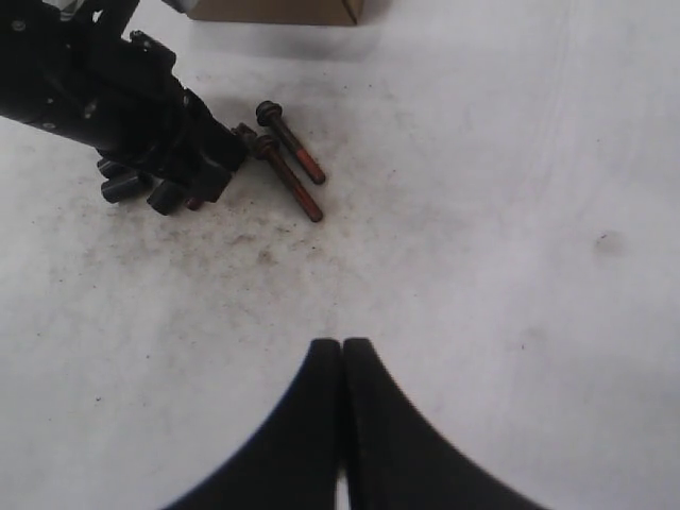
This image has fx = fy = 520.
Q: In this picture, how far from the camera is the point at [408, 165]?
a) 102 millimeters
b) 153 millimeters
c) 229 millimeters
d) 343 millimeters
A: d) 343 millimeters
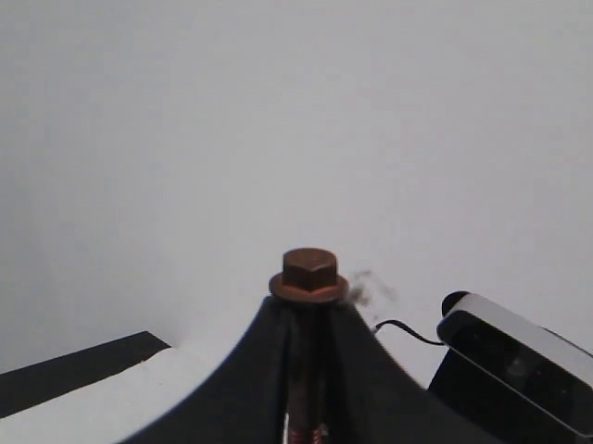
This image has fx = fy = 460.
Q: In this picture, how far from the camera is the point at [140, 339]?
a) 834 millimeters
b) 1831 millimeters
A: a) 834 millimeters
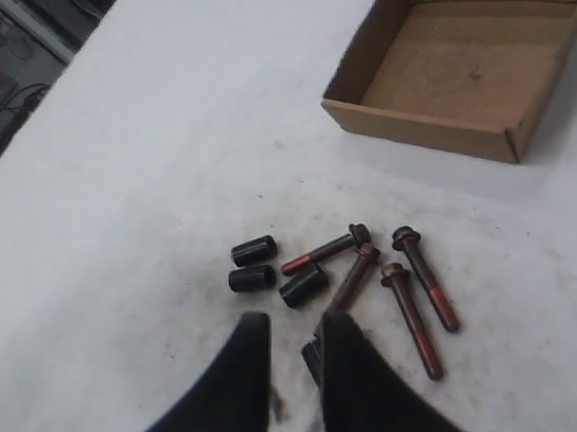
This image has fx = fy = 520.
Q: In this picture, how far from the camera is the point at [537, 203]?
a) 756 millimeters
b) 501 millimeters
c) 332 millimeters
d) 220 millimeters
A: c) 332 millimeters
